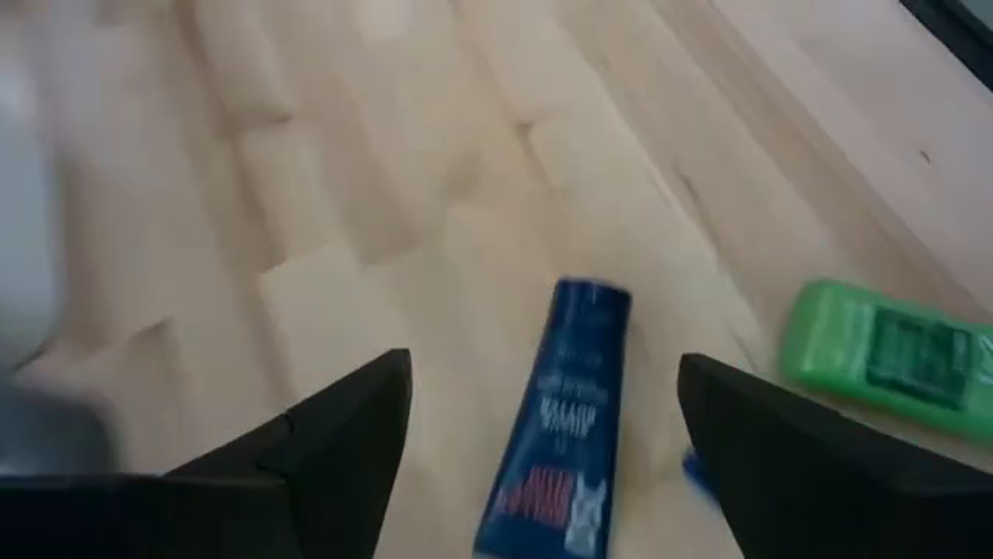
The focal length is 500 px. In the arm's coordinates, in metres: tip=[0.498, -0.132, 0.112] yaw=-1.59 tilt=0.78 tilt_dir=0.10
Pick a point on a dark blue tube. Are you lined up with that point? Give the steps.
Dark blue tube: pixel (562, 420)
Spot straight below the gripper: (555, 422)
Offset right in the image ~ 0.002 m
Offset up in the image ~ 0.001 m
Image right, in the arm's axes = (cos(yaw), sin(yaw)) = (cos(-1.59), sin(-1.59)) = (-0.019, -1.000)
Image up, in the arm's axes = (-sin(yaw), cos(yaw)) = (1.000, -0.019)
Move = offset right * image right + offset up * image up = 0.002 * (-0.019, -1.000) + 0.001 * (1.000, -0.019) = (0.001, -0.002) m
Goal = tip + move = (0.498, -0.132) + (0.001, -0.002) = (0.499, -0.134) m
Length of the move = sqrt(0.001**2 + (-0.002)**2) = 0.002 m
Lined up (within 0.02 m)? 0.002 < 0.02, so yes
